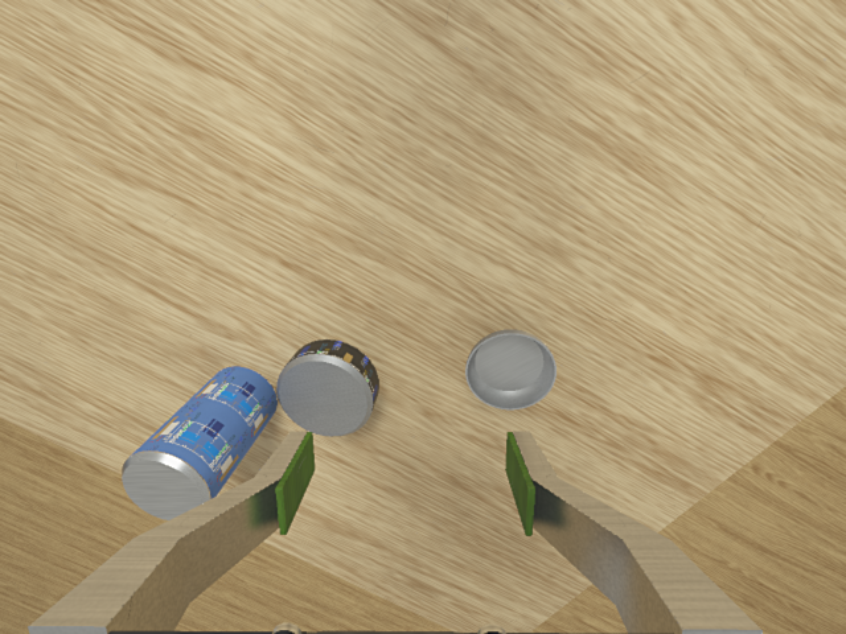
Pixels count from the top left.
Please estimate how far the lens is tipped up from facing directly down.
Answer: Roughly 25°
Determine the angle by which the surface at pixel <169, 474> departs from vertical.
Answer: Roughly 90°
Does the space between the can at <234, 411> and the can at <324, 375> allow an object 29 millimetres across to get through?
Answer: No
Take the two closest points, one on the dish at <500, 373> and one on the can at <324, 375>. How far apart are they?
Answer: Roughly 79 millimetres
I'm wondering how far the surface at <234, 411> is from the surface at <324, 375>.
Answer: Roughly 79 millimetres
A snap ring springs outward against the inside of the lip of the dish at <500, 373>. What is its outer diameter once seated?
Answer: Roughly 70 millimetres
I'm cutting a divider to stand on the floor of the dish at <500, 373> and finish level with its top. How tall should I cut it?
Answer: Roughly 17 millimetres
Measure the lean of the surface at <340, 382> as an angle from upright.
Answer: Roughly 90°
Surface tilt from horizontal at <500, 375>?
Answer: Roughly 0°
